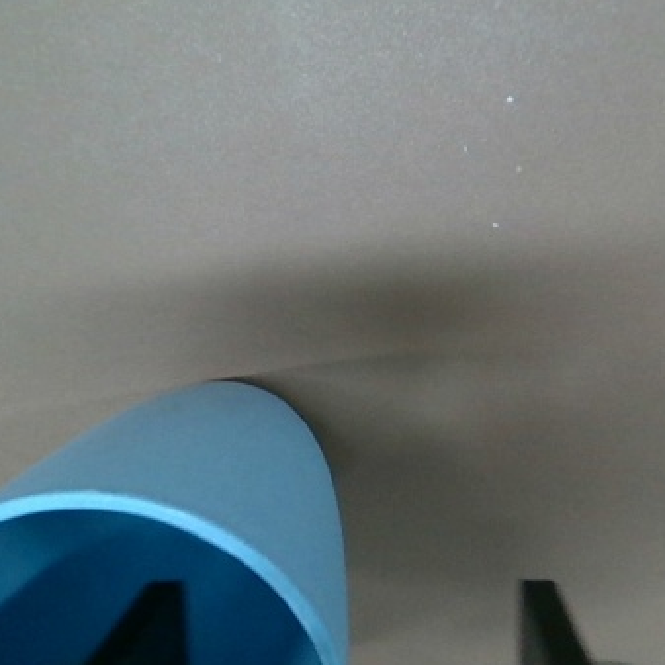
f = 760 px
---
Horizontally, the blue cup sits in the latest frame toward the left.
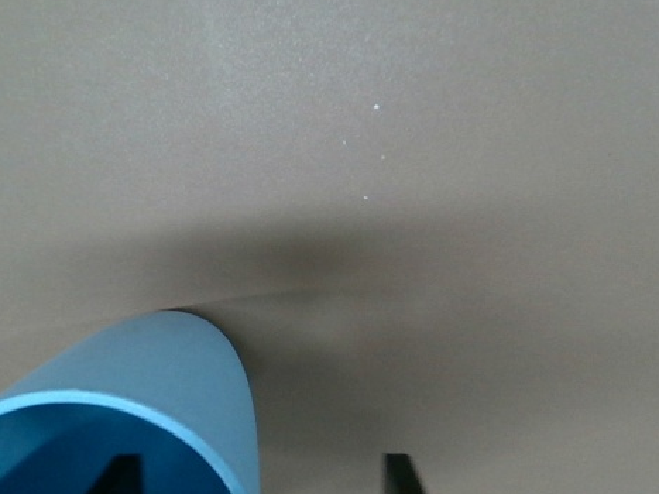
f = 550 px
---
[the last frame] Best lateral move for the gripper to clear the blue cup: right.
